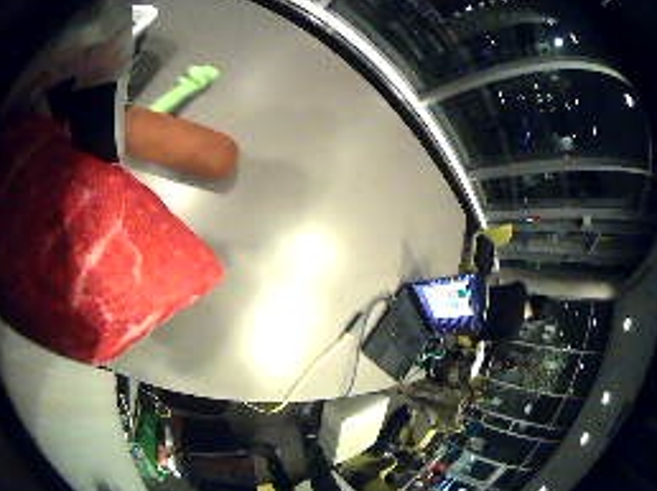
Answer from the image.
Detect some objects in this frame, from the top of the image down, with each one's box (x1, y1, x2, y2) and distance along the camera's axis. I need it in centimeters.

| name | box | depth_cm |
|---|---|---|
| brown sausage toy | [125, 107, 239, 181] | 19.0 |
| laptop | [362, 275, 486, 382] | 64.4 |

